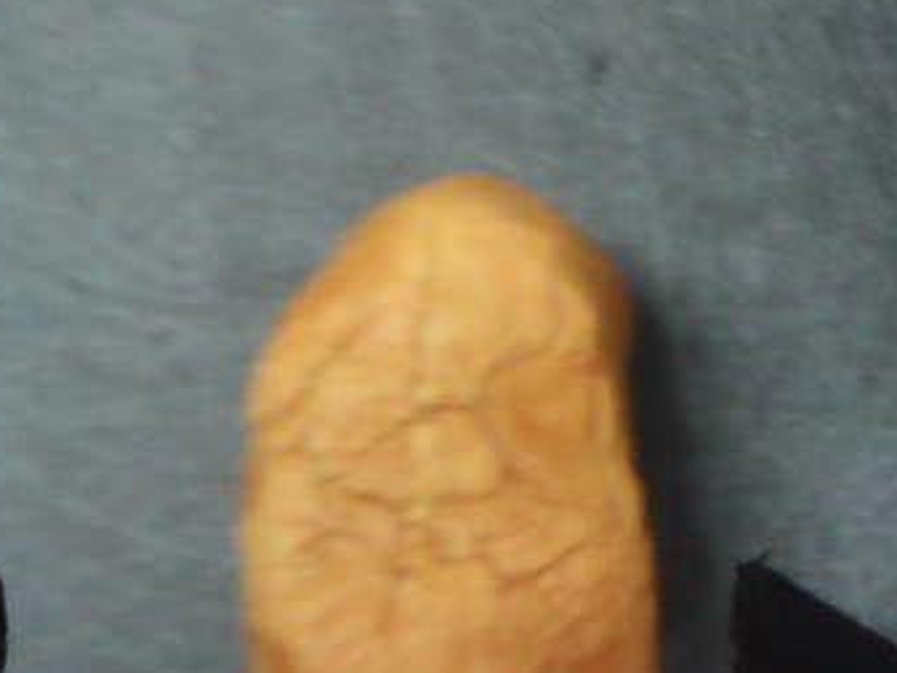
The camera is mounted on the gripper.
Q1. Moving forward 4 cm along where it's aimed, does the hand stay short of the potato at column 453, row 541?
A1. No.

